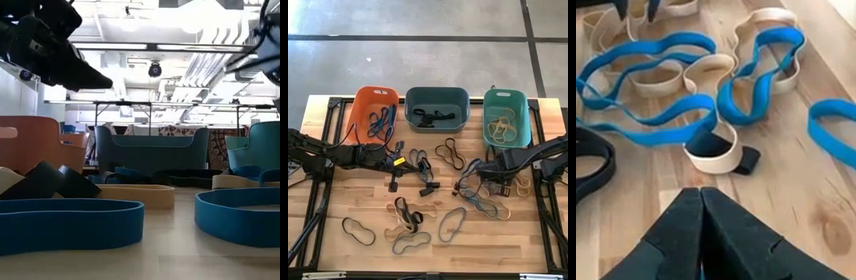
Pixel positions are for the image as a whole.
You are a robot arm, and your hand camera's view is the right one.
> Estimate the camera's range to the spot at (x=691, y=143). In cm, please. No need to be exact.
31
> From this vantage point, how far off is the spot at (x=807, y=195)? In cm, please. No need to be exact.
29
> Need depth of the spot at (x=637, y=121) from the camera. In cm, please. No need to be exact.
35
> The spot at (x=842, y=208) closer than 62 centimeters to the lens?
Yes
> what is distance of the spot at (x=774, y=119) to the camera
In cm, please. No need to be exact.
35
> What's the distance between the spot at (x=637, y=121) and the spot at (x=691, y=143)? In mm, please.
66
